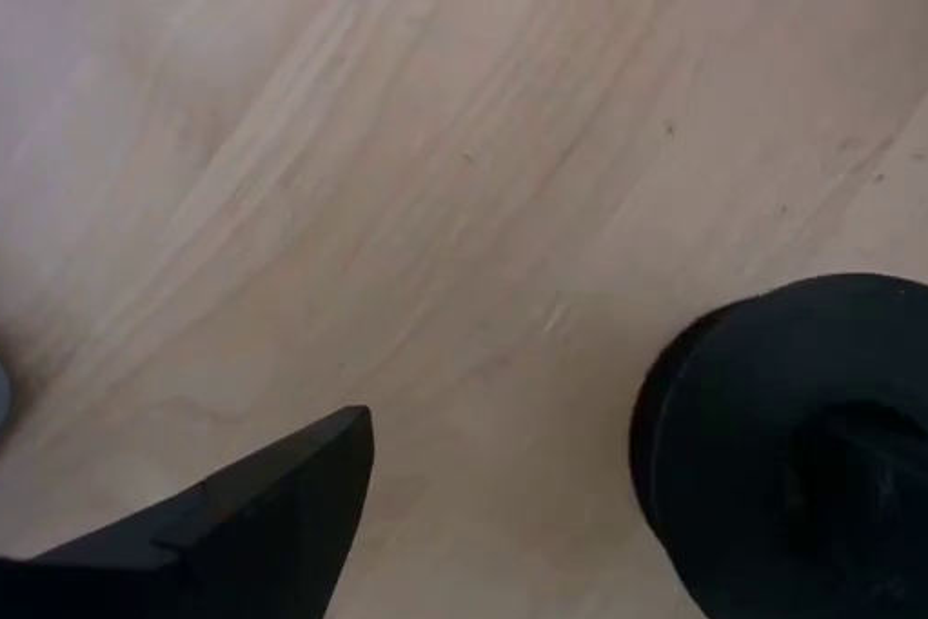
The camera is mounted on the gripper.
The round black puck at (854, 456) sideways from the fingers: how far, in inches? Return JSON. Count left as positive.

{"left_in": -1.5}

